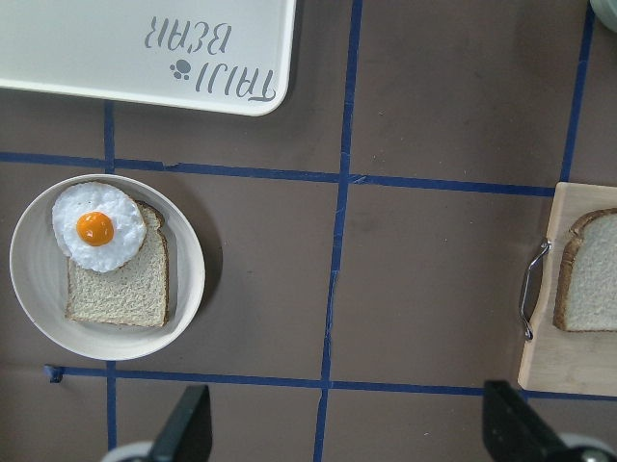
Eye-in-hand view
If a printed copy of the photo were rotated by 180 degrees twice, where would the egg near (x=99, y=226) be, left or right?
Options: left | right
left
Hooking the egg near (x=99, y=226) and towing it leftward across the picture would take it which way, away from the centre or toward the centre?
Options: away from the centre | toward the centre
away from the centre
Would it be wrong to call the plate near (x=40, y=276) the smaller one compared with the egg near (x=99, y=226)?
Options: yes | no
yes
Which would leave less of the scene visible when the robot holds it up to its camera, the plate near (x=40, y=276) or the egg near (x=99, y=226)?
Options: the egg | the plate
the plate
